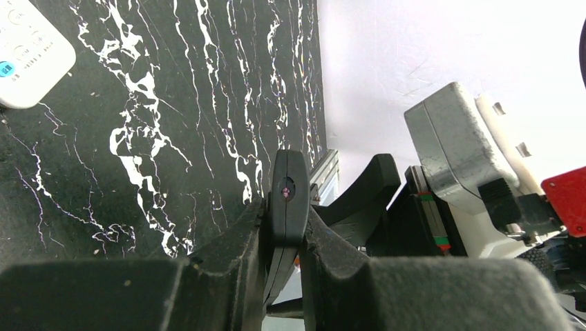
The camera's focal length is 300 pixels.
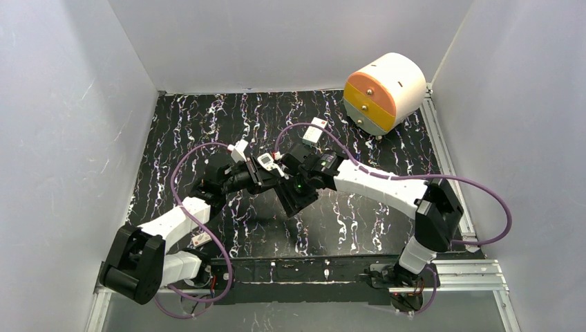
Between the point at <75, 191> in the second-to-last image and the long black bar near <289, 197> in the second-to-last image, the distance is 168 millimeters.
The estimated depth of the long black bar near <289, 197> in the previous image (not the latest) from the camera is 105 millimeters.
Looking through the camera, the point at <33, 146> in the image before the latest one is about 173 millimeters away.
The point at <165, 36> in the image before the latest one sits 258 millimeters from the camera.
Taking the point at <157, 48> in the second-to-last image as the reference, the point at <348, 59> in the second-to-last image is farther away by 455 millimeters.
